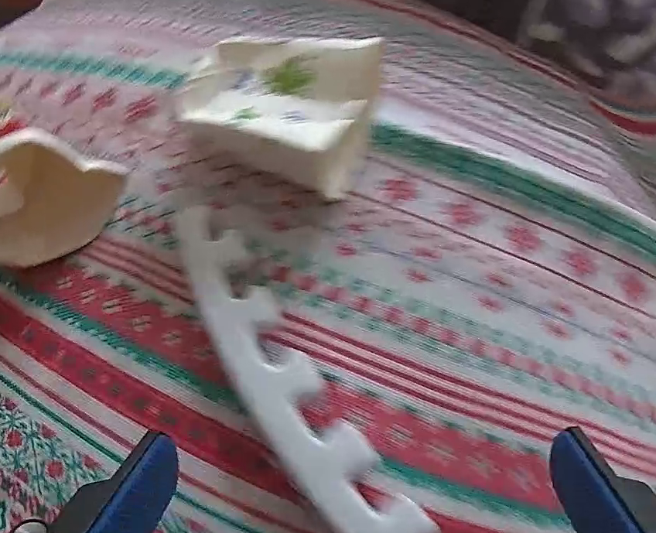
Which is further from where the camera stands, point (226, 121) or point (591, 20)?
point (591, 20)

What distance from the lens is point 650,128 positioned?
27.3 centimetres

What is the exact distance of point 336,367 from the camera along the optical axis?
0.522 ft

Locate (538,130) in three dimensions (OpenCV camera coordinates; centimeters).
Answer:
(11.4, -7.7, 23.7)

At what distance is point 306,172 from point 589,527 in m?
0.144

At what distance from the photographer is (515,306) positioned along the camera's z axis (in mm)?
173

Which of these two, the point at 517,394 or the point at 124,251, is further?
the point at 124,251

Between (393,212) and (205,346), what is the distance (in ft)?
0.302

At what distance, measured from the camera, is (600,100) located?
291 millimetres

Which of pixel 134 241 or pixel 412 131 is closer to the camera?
pixel 134 241

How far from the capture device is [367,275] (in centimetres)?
18.0

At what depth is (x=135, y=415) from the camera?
0.148 metres

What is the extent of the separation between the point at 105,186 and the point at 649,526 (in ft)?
0.699

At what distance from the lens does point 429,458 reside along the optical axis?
0.463 ft

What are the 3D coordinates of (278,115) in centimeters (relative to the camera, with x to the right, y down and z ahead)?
(-2.0, -5.9, 18.0)

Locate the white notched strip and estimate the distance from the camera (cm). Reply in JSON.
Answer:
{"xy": [281, 372], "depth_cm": 14.4}

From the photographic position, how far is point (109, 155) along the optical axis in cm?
21.6

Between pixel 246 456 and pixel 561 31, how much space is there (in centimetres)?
34.5
